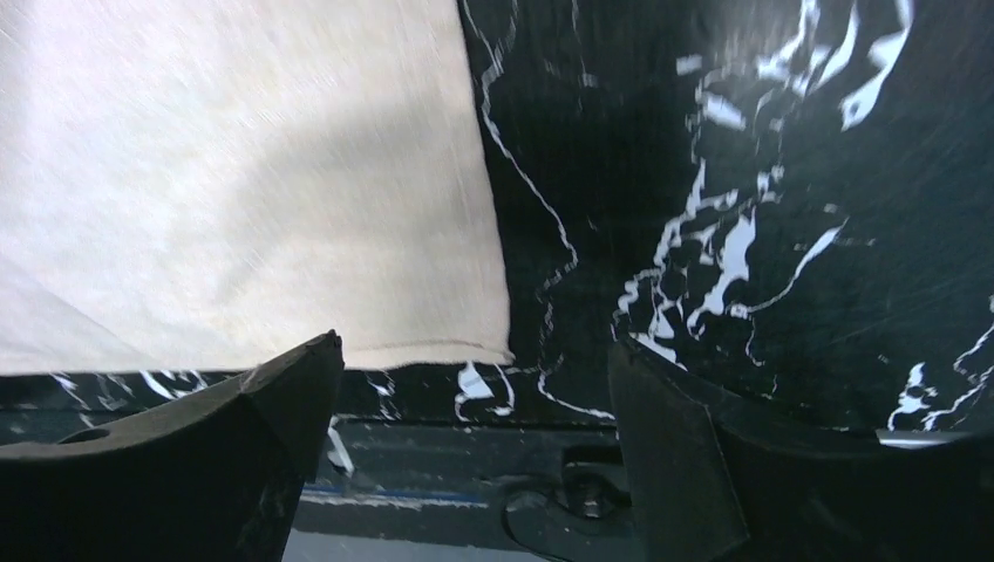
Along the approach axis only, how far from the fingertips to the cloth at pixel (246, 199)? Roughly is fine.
Around 0.06 m.

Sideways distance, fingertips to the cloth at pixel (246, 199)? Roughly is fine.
Left: 0.08 m.

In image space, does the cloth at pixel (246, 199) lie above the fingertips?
Yes.

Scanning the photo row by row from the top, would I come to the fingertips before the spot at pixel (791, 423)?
Yes.

